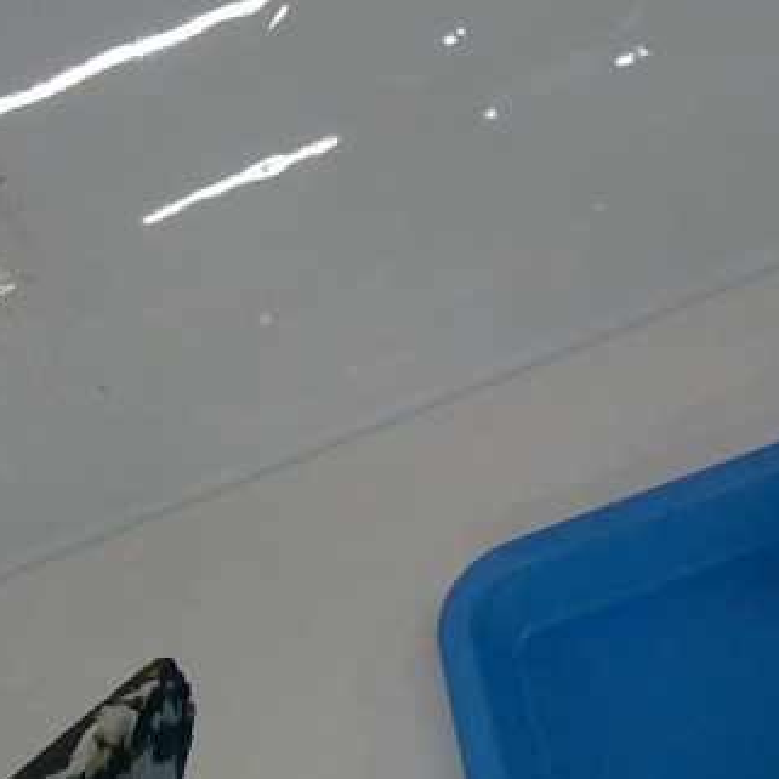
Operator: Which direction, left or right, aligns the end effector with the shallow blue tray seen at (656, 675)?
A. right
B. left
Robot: A
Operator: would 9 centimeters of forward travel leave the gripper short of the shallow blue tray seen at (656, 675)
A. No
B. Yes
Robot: B
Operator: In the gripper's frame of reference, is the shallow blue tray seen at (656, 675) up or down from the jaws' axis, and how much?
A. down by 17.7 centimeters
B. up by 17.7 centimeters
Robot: A
